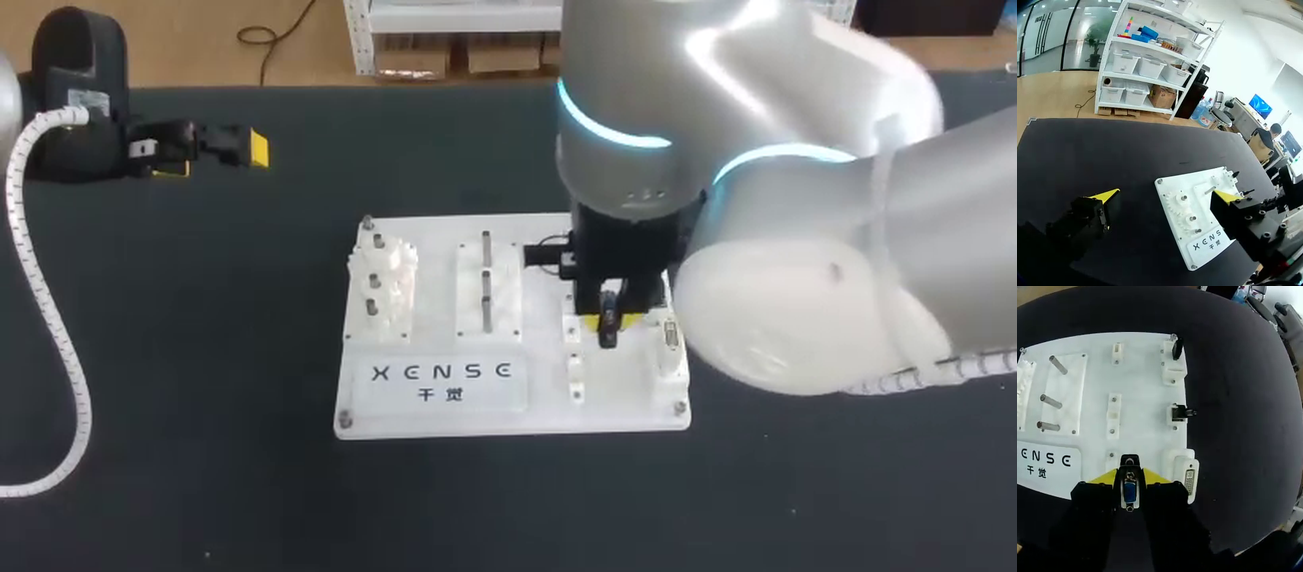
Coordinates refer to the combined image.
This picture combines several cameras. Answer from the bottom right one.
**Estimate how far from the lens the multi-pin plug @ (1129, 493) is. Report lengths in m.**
0.091 m

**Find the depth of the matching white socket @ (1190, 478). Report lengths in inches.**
5.0 in

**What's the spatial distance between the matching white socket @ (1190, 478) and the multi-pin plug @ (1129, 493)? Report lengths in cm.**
6.2 cm

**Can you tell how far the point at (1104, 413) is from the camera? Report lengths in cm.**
17.0 cm

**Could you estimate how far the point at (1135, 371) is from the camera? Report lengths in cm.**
18.1 cm

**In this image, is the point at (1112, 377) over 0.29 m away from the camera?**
No

